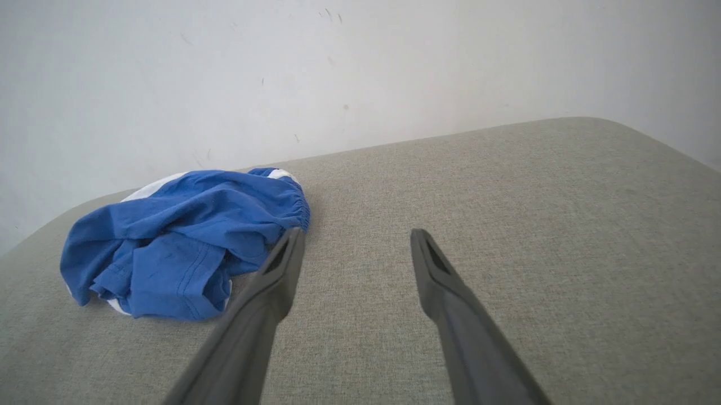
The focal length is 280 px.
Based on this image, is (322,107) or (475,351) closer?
(475,351)

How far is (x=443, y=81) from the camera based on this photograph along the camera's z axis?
52.5cm

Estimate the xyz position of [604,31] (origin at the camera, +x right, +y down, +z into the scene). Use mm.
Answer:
(422, -290, 453)

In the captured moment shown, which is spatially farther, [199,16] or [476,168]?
[199,16]

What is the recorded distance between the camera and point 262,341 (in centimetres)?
6.9

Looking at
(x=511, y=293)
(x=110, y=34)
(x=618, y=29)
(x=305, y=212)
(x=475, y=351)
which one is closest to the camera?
(x=475, y=351)

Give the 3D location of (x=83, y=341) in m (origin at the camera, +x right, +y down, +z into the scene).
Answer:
(-0.241, 0.124, 0.232)

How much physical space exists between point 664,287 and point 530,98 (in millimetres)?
456

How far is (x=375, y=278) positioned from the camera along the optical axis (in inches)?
8.74

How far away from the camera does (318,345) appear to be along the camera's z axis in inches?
7.54

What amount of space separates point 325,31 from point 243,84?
0.199 metres

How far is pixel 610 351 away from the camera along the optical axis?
154 mm

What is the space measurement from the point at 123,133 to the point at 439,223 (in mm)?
763

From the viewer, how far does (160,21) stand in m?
0.501

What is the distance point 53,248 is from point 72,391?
0.985 feet

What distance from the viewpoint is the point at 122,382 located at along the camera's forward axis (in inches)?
7.85

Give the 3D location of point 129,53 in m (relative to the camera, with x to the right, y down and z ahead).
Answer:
(-0.457, -0.296, 0.537)

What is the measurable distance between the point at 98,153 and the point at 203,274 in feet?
2.421

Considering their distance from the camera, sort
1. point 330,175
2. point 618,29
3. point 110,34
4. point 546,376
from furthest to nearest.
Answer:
point 110,34, point 618,29, point 330,175, point 546,376

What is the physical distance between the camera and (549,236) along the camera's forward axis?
0.224 meters

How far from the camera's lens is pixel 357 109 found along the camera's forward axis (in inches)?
22.49

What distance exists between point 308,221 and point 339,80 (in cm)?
36.0

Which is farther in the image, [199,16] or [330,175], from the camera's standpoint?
[199,16]
